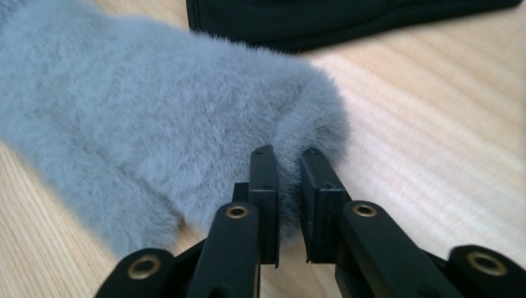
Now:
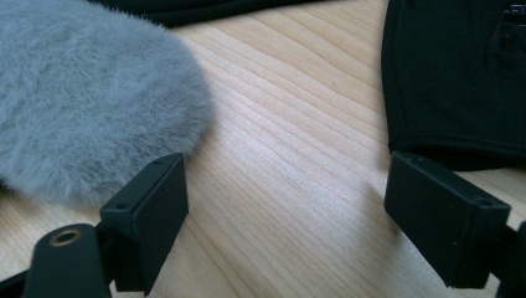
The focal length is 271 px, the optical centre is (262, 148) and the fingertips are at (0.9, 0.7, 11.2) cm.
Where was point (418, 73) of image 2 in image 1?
out of view
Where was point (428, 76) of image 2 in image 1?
out of view
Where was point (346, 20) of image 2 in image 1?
[492, 42]
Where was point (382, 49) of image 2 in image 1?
out of view
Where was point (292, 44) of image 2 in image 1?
[427, 74]
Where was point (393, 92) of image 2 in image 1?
out of view
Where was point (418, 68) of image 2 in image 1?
out of view
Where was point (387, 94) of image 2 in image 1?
out of view
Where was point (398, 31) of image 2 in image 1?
out of view
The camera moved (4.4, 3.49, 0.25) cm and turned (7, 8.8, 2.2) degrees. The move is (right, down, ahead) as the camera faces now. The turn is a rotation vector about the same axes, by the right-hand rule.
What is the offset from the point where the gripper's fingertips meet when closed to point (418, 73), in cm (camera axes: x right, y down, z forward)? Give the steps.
Match in image 1: out of view, so can't triangulate
Estimated depth ≈ 11.9 cm
Right of the camera = (x − centre x) × depth / focal length = (418 − 262) × 11.9 / 271 = 6.9 cm
Down from the camera = (y − centre y) × depth / focal length = (73 − 148) × 11.9 / 271 = -3.3 cm
Offset = (right, down, depth) − fingertips = (6.9, -3.3, 11.9) − (0.9, 0.7, 11.2) = (6.0, -4.0, 0.7) cm
Between the fingers? no
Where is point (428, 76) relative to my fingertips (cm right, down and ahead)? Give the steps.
Match in image 1: out of view, so can't triangulate
Estimated depth ≈ 11.8 cm
Right of the camera = (x − centre x) × depth / focal length = (428 − 262) × 11.8 / 271 = 7.2 cm
Down from the camera = (y − centre y) × depth / focal length = (76 − 148) × 11.8 / 271 = -3.1 cm
Offset = (right, down, depth) − fingertips = (7.2, -3.1, 11.8) − (0.9, 0.7, 11.2) = (6.3, -3.8, 0.6) cm
Between the fingers? no
